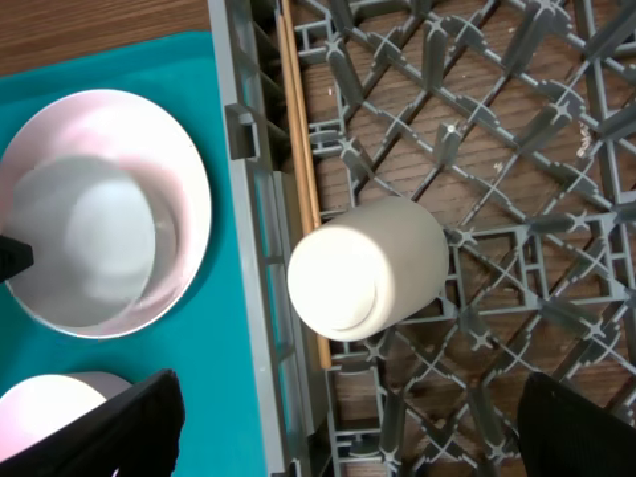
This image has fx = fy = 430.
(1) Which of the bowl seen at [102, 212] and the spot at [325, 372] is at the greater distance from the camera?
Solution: The bowl seen at [102, 212].
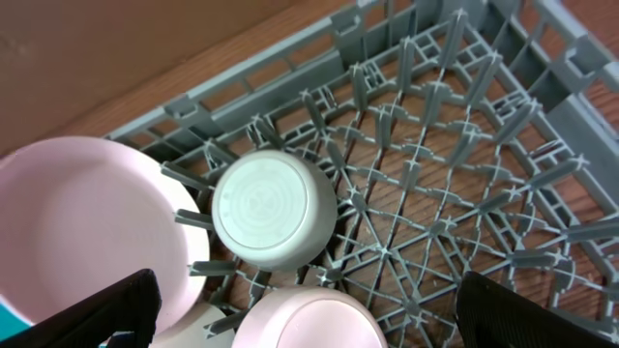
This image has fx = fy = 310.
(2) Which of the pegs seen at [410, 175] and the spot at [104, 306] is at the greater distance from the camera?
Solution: The pegs seen at [410, 175].
